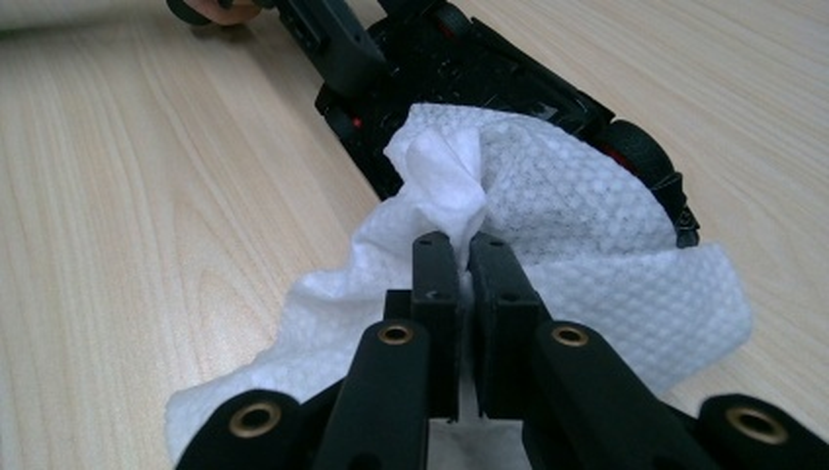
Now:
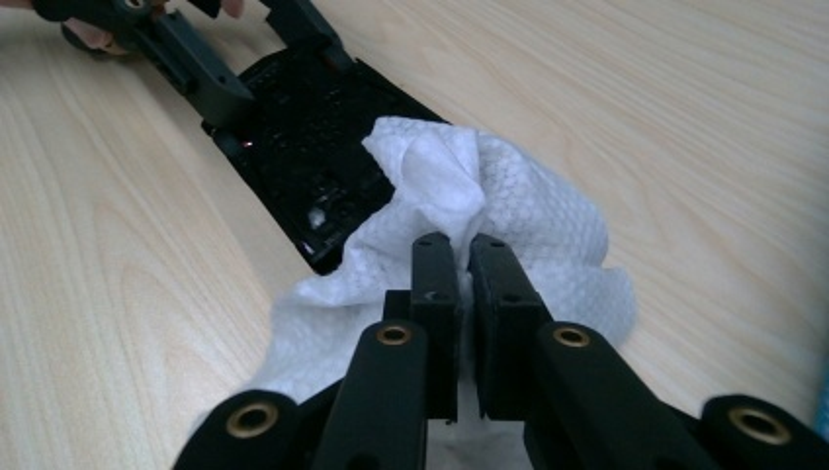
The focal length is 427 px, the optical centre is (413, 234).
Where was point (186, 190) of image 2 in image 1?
[269, 194]
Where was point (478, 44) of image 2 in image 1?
[583, 56]
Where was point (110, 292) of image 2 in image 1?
[187, 299]
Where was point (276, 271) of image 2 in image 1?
hidden
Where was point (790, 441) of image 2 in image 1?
on the gripper
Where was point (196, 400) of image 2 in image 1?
hidden
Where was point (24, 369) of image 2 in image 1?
[98, 374]
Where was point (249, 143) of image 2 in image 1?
moved
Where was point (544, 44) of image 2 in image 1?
[659, 60]
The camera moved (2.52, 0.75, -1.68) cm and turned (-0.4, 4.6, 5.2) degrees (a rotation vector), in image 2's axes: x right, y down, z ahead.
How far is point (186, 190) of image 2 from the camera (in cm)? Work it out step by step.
Match in image 1: (269, 194)
Lens distortion: small
Without the rotation = (269, 194) rotated by (0.4, -4.6, -5.2) degrees = (226, 205)
Disparity in x = 226 - 186 = 40 px
Pixels from centre = 226 - 413 = -187 px
Depth = (focal length * move right - pixels from centre * move ahead) / disparity = (427 * 2.52 - (-187) * (-1.68)) / 40 = (1076.04 - 314.16) / 40 = 761.88 / 40 = 19.0 cm
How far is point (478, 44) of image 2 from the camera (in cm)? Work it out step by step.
Match in image 1: (583, 56)
Lens distortion: small
Without the rotation = (583, 56) rotated by (0.4, -4.6, -5.2) degrees = (529, 44)
Disparity in x = 529 - 478 = 51 px
Pixels from centre = 529 - 413 = 116 px
Depth = (focal length * move right - pixels from centre * move ahead) / disparity = (427 * 2.52 - 116 * (-1.68)) / 51 = (1076.04 - (-194.88)) / 51 = 1270.92 / 51 = 24.9 cm
